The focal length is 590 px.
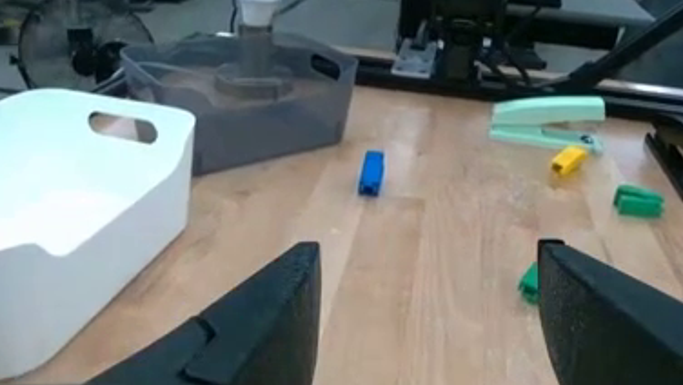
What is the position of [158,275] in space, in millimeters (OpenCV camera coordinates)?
(-116, 52, 386)

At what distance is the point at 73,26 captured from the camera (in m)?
2.46

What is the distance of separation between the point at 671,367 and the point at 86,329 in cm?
33.2

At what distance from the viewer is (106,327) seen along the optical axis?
342 millimetres

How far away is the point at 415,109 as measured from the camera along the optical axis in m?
0.68

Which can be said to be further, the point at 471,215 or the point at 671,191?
the point at 671,191

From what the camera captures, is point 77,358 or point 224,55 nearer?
point 77,358

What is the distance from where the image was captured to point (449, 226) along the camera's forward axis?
1.501 feet

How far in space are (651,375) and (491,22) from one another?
0.69 metres

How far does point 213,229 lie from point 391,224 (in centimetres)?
13.3

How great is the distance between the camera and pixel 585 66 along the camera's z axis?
0.70 meters

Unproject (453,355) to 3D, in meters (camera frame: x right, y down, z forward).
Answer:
(0.064, 0.092, 0.335)

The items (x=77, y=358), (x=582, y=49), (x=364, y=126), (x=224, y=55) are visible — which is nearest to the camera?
(x=77, y=358)

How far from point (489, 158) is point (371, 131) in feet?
0.41

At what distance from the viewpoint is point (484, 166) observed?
0.56 meters

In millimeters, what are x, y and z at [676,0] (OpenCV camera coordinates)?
(812, -463, 1350)

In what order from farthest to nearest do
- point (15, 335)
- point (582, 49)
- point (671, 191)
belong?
1. point (582, 49)
2. point (671, 191)
3. point (15, 335)

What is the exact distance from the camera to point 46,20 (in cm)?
245.4

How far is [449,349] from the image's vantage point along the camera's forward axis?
0.34m

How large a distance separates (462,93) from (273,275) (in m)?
0.68

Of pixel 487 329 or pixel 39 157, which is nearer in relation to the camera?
pixel 487 329

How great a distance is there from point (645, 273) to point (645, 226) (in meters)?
0.07

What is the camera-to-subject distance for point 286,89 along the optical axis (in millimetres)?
684
